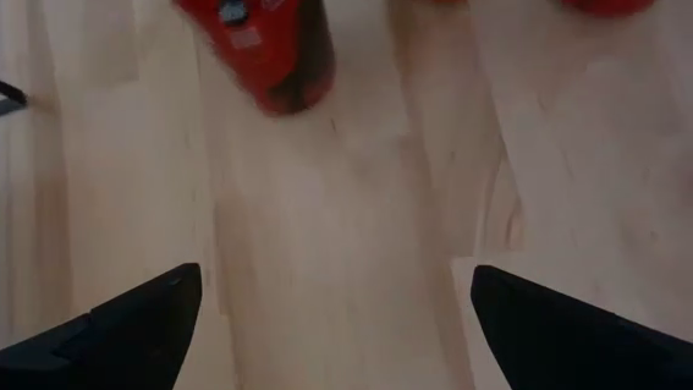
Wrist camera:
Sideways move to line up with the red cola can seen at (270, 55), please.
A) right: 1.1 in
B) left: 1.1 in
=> B
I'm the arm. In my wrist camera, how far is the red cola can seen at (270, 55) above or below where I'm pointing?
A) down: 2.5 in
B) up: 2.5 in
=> B
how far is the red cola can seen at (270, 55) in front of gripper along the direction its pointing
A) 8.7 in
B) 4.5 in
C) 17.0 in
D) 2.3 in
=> B
